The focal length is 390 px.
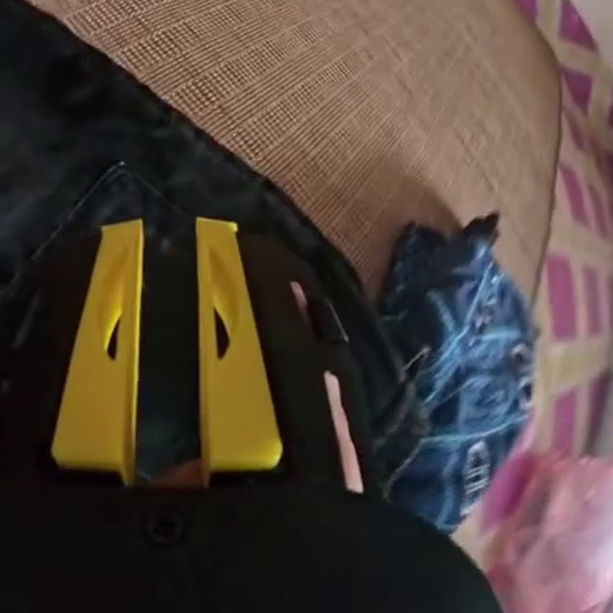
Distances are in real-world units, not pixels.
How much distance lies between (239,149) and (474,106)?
579 mm

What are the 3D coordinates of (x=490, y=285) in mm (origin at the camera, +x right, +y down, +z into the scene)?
(238, -19, 497)

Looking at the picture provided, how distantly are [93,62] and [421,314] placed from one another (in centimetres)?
41.1

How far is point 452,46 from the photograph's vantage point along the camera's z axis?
0.729m

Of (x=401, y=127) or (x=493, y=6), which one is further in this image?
(x=493, y=6)

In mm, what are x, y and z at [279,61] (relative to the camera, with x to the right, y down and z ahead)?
(-18, -301, 433)

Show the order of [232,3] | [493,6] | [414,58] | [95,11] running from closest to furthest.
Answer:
[95,11]
[232,3]
[414,58]
[493,6]

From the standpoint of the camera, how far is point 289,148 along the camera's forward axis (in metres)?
0.419

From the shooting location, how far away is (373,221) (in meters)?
0.480

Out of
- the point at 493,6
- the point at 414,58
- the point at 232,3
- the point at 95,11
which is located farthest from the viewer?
the point at 493,6

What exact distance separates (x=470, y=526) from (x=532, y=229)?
554 mm

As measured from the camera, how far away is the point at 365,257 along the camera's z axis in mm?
463

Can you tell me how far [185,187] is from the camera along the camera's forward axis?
0.321 meters

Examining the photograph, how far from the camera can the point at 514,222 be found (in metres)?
0.721

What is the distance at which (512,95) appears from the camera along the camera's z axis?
2.836 ft

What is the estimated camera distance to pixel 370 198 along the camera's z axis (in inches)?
19.03

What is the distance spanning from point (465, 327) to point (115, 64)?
466mm

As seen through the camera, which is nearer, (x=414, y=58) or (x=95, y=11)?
(x=95, y=11)

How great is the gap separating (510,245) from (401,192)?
0.306 meters

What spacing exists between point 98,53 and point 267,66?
208 mm

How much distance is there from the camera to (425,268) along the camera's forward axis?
450 mm

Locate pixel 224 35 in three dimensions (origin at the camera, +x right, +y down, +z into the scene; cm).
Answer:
(-8.0, -32.0, 39.1)
